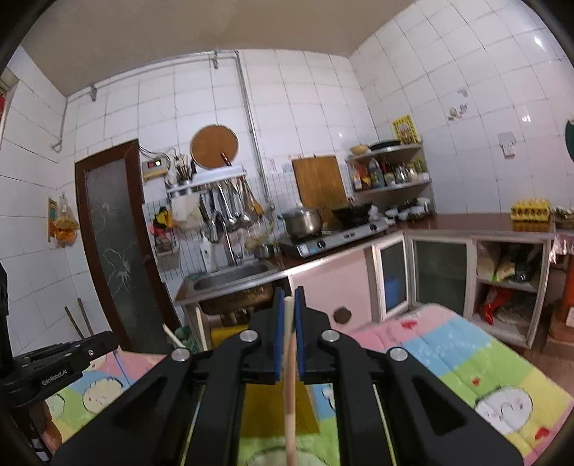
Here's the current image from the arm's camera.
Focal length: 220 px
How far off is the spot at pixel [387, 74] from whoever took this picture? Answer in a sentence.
I'd say 1.58m.

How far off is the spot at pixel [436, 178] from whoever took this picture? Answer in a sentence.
I'd say 1.54m.

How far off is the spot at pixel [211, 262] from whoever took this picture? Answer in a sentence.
I'd say 1.48m.

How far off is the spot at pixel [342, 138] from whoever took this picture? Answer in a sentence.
I'd say 1.90m.

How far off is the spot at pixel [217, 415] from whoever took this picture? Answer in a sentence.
I'd say 0.04m.

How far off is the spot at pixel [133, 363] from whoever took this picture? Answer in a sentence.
I'd say 0.42m.

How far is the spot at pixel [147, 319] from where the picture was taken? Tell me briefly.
Approximately 1.40m.

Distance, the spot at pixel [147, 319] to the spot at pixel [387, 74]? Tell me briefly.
About 3.07m.

